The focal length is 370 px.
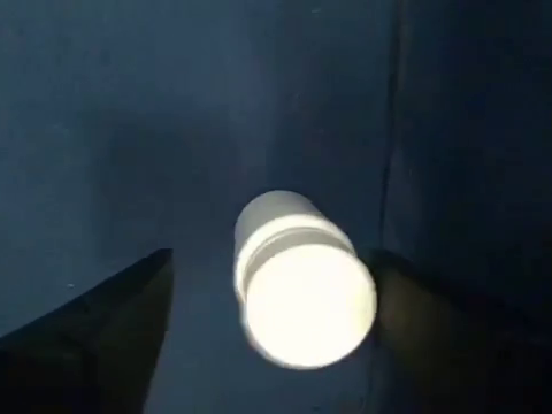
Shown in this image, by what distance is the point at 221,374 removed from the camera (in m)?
0.188

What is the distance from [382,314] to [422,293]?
0.82 inches

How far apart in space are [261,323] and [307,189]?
86mm

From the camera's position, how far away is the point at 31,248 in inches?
6.32

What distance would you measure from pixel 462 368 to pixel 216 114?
12.8 centimetres

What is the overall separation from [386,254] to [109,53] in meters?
0.132

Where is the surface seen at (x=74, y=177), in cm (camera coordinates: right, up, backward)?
(-8.9, 1.3, -15.7)

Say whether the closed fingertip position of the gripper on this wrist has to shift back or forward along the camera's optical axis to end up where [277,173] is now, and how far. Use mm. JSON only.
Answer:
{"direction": "forward", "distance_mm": 60}

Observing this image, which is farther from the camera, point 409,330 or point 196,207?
point 196,207

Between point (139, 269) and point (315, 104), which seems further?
point (315, 104)

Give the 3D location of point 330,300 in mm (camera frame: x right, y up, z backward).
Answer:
(14, -24, -99)

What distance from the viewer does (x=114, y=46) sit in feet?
0.486

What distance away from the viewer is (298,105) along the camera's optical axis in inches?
6.46

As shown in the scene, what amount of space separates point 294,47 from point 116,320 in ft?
0.435

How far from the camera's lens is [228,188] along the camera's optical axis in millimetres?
168

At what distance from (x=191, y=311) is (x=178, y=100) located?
98 millimetres

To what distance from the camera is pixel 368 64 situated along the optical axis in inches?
6.47

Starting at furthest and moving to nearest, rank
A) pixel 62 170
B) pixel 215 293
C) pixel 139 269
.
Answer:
pixel 215 293 → pixel 62 170 → pixel 139 269

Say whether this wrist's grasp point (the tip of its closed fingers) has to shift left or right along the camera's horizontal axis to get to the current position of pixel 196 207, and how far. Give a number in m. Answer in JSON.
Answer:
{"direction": "left", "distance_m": 0.038}

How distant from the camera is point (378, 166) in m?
0.175

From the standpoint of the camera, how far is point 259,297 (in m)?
0.097

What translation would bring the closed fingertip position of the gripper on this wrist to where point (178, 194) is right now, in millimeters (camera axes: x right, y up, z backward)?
(-45, 24, -56)

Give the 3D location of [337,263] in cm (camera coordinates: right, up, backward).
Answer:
(1.6, -1.5, -9.8)

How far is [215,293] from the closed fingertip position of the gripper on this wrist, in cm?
7.8

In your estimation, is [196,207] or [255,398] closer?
[196,207]

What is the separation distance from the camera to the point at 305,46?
0.159 metres

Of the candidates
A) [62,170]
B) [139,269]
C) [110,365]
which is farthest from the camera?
[62,170]
